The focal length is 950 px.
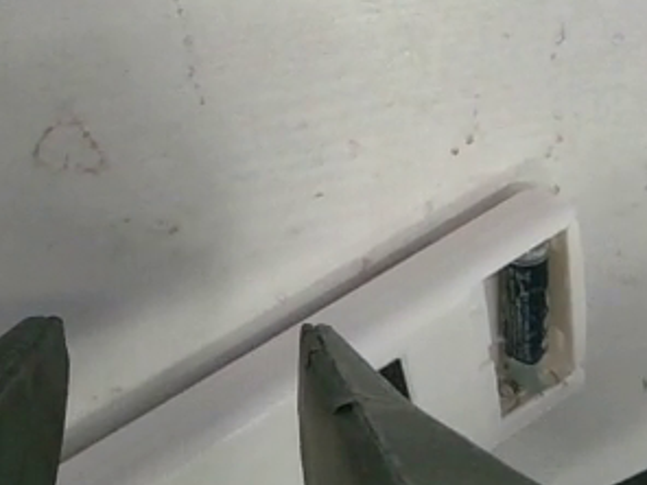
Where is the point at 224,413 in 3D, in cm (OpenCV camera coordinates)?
(-1.9, 3.2, 17.4)

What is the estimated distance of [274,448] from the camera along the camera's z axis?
0.586 ft

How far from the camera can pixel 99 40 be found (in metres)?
0.141

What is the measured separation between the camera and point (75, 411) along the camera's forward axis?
0.561 feet

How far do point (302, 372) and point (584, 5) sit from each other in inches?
3.91

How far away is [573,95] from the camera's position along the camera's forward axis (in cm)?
20.7

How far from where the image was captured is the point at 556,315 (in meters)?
0.211

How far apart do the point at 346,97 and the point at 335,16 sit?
16 millimetres

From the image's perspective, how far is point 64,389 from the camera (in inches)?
5.65

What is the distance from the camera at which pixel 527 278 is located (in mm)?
199

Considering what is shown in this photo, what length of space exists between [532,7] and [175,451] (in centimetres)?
10.9

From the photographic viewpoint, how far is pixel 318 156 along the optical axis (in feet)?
0.576

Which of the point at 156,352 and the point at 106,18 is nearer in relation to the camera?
the point at 106,18

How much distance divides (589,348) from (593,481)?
0.056 metres

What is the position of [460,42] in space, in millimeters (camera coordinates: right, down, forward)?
(25, -38, 182)

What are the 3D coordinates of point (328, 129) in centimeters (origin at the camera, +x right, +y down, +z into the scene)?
(0.0, -2.1, 17.4)

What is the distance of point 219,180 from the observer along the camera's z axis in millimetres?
166

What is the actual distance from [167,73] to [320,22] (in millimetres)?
29

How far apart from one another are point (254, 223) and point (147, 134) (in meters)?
0.030
